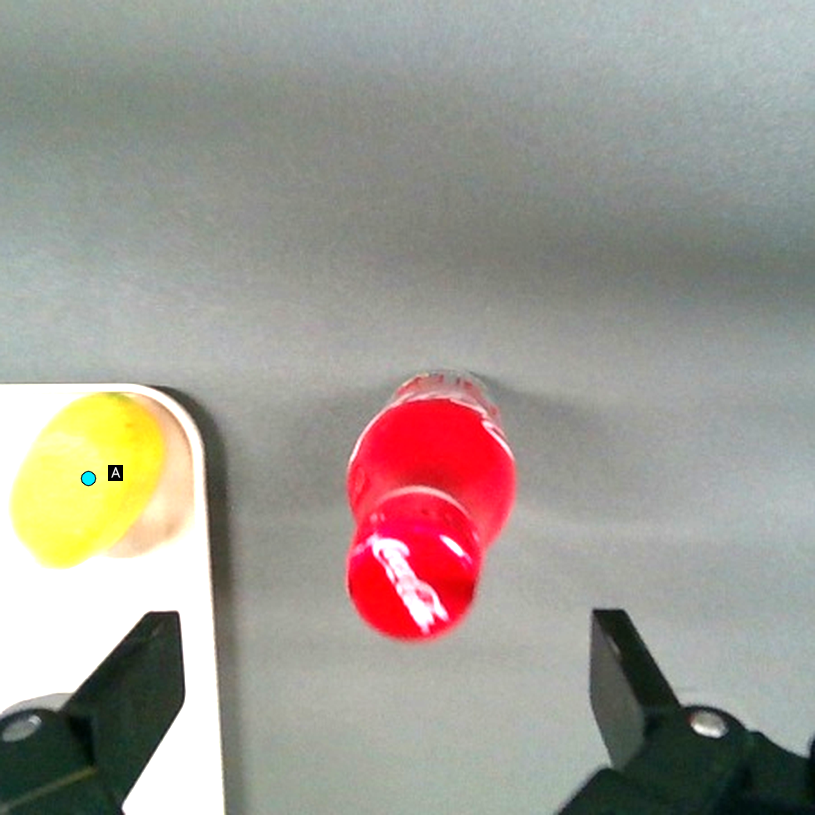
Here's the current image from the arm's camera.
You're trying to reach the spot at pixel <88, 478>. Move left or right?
left
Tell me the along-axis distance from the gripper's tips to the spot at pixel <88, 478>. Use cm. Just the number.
11.2
